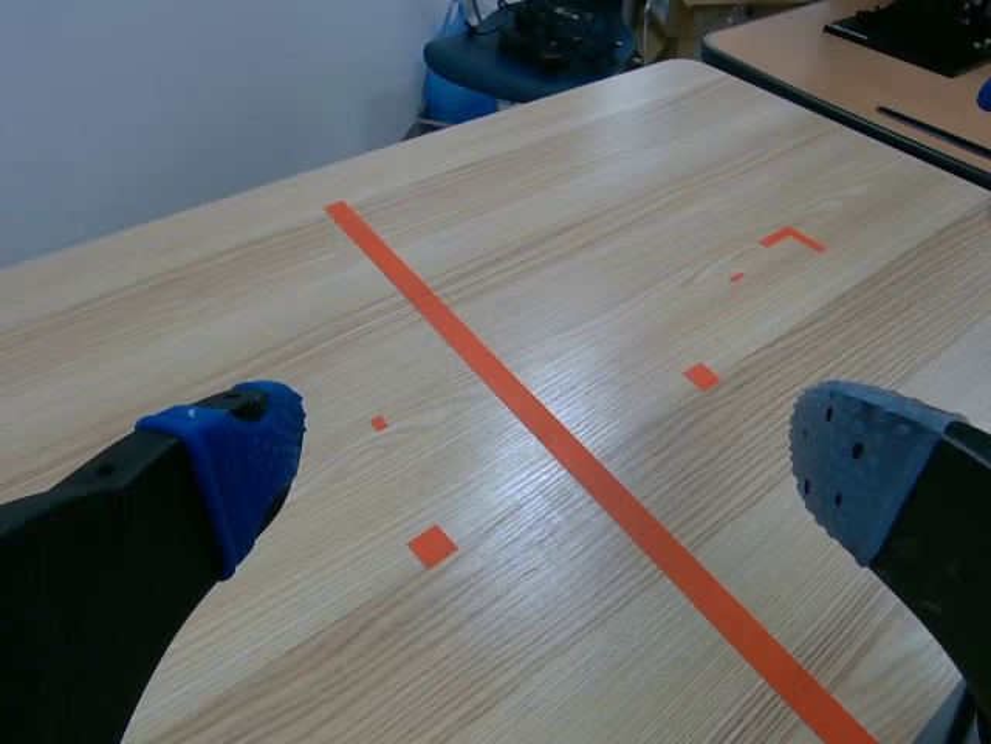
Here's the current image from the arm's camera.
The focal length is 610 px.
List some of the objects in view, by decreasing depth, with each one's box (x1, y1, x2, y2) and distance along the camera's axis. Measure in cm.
- blue plastic bag: [424, 0, 497, 124]; 195.4 cm
- dark blue chair: [424, 0, 635, 102]; 151.2 cm
- black cable bundle: [492, 0, 616, 74]; 148.1 cm
- black metal base plate: [824, 17, 991, 78]; 79.9 cm

